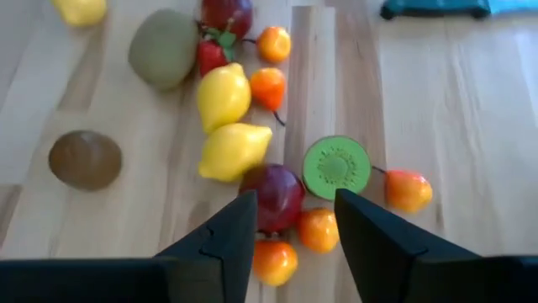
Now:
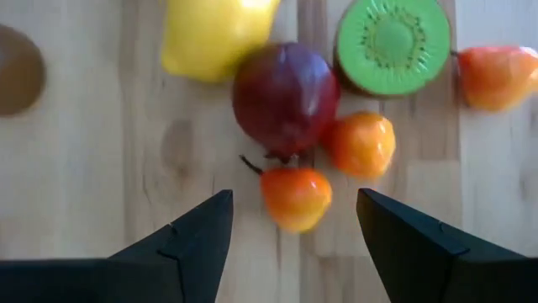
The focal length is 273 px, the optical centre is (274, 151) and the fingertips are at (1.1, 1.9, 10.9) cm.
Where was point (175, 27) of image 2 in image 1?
[208, 151]
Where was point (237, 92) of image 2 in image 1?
[242, 189]
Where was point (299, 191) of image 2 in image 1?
[277, 255]
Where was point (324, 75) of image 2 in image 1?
[294, 185]
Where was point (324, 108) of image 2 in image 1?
[293, 205]
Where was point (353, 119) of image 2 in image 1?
[312, 211]
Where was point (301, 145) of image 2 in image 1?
[279, 226]
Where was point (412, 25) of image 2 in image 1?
[347, 159]
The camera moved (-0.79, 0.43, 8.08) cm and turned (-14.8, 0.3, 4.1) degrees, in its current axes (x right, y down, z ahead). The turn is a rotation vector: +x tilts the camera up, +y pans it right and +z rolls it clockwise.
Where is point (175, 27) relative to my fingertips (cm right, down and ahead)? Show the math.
Match in image 1: (208, 151)
Lens distortion: small
Without the rotation = (208, 151) rotated by (14.8, -0.3, -4.1) degrees = (202, 84)
Parallax in y = 84 - 27 = 57 px
Pixels from centre = 84 - 151 = -67 px
Depth = (focal length * move down - pixels from centre * move ahead) / parallax = (273 * 0.43 - (-67) * 8.08) / 57 = (117.39 - (-541.36)) / 57 = 658.75 / 57 = 11.6 cm
Right of the camera = (x - centre x) * depth / focal length = (175 - 274) * 11.6 / 273 = -4.2 cm
Down from the camera = (y - centre y) * depth / focal length = (27 - 151) * 11.6 / 273 = -5.3 cm
Offset = (right, down, depth) - fingertips = (-4.2, -5.3, 11.6) - (1.1, 1.9, 10.9) = (-5.3, -7.2, 0.7) cm
Between the fingers? no
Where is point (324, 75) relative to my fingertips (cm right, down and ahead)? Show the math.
Match in image 1: (294, 185)
Lens distortion: small
Without the rotation = (294, 185) rotated by (14.8, -0.3, -4.1) degrees = (292, 113)
Parallax in y = 113 - 75 = 38 px
Pixels from centre = 113 - 151 = -38 px
Depth = (focal length * move down - pixels from centre * move ahead) / parallax = (273 * 0.43 - (-38) * 8.08) / 38 = (117.39 - (-307.04)) / 38 = 424.43 / 38 = 11.2 cm
Right of the camera = (x - centre x) * depth / focal length = (324 - 274) * 11.2 / 273 = 2.1 cm
Down from the camera = (y - centre y) * depth / focal length = (75 - 151) * 11.2 / 273 = -3.1 cm
Offset = (right, down, depth) - fingertips = (2.1, -3.1, 11.2) - (1.1, 1.9, 10.9) = (1.0, -5.0, 0.3) cm
Between the fingers? no
